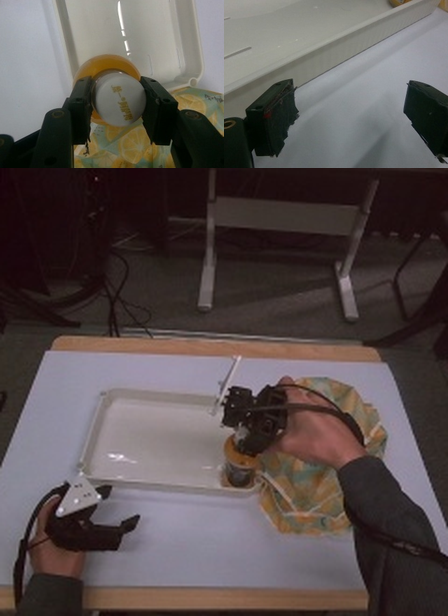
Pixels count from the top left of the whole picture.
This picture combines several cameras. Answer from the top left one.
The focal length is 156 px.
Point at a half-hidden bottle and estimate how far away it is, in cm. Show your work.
Pixel: (119, 100)
Edge pixels: (120, 71), (120, 126)
Span in the image = 126 - 71 = 55 px
True span ≈ 3.2 cm
Depth = focal length · true span / span in the image = 156 · 3.2 / 55 = 9.1 cm
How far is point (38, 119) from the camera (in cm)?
24.3
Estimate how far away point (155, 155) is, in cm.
26.7
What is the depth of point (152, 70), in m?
0.265
